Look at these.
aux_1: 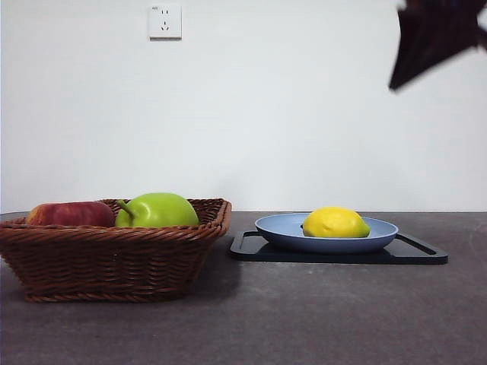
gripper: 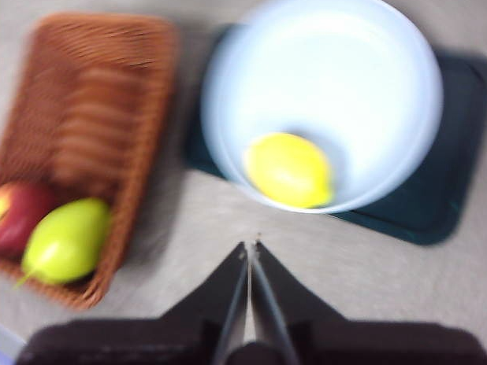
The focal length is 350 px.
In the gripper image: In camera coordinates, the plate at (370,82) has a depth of 303 millimetres.
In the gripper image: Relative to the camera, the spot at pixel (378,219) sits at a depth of 295 millimetres.
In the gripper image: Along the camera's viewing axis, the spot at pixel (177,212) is 373 millimetres out.
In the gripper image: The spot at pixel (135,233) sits 387 millimetres from the camera.
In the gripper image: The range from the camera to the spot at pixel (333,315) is 80 millimetres.
